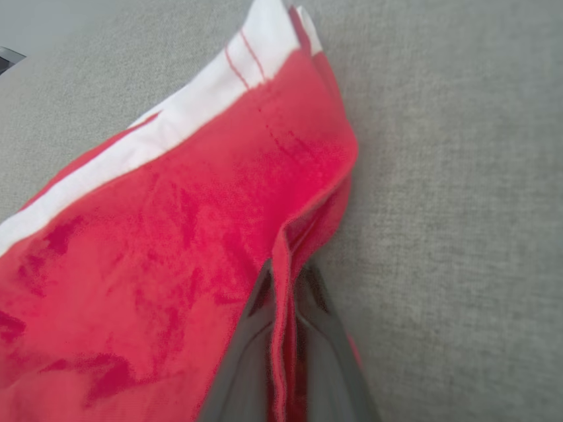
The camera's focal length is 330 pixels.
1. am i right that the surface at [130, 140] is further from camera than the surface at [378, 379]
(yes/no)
yes
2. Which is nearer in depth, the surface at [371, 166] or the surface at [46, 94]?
the surface at [371, 166]
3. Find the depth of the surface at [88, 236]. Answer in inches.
7.2 inches
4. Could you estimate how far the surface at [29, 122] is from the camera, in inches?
10.9 inches
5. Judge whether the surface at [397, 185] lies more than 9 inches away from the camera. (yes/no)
no
